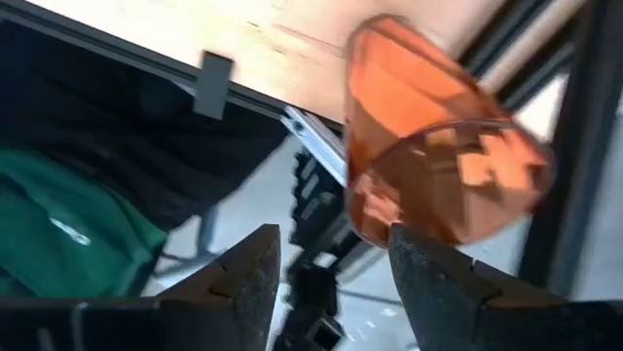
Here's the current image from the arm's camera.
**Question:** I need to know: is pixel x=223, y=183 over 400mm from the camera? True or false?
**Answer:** True.

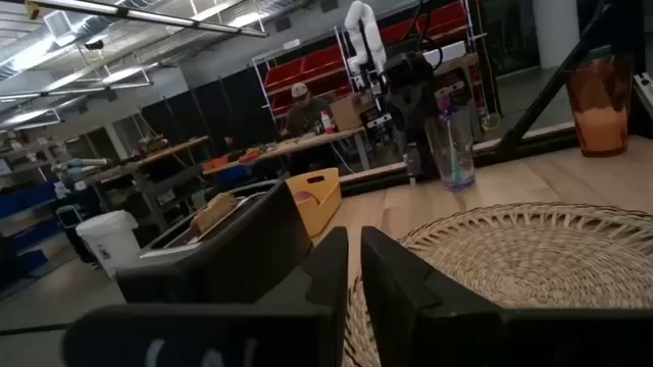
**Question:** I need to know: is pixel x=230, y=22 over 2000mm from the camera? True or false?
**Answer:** True.

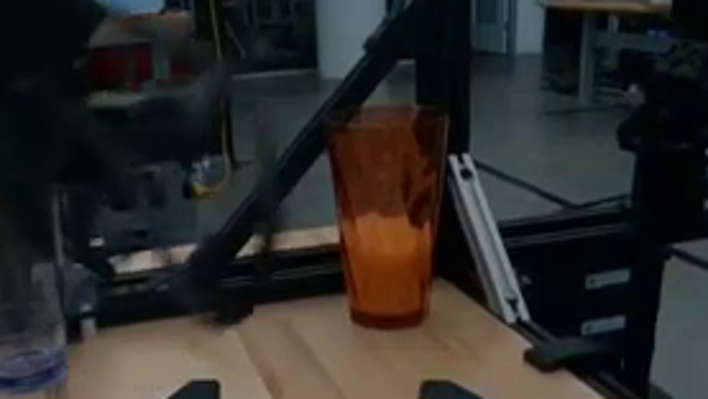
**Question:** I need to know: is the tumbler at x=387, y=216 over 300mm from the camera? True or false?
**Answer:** True.

